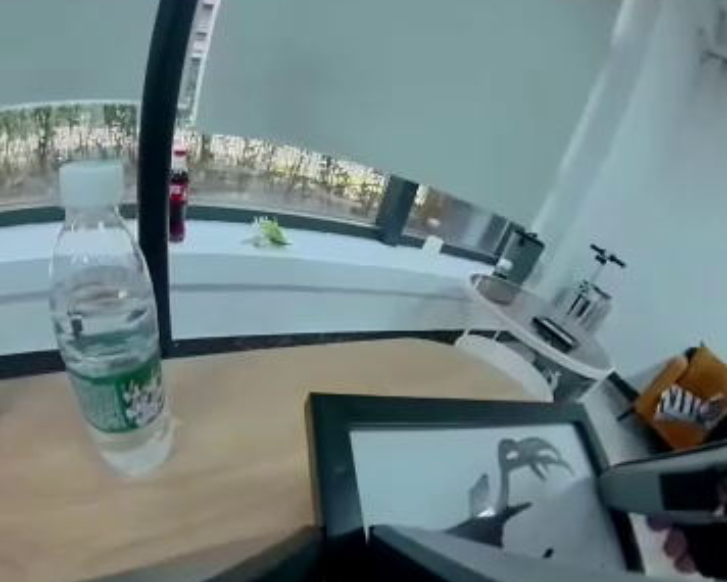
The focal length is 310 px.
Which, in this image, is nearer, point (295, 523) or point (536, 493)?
point (536, 493)

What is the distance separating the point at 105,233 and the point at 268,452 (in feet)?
0.715

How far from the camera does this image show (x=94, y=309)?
128 millimetres

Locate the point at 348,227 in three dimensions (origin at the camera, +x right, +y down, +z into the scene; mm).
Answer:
(-60, -260, 1282)

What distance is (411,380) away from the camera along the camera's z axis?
418mm

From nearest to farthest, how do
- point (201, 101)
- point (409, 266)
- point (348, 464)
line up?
point (348, 464)
point (201, 101)
point (409, 266)

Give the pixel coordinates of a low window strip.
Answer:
[21, 152]

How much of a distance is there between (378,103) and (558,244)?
1224mm

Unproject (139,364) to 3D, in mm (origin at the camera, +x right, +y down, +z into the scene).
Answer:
(-134, 38, 153)

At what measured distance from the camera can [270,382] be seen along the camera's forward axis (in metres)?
0.327

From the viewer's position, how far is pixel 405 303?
1.236 meters

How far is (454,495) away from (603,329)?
8.968 ft

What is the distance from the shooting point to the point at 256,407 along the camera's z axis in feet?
0.945

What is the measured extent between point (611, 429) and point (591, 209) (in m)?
1.329

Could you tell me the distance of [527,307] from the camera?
42.76 inches

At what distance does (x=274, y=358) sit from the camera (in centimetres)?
36.9

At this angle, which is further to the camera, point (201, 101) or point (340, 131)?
point (340, 131)

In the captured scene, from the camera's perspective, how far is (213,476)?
0.666ft
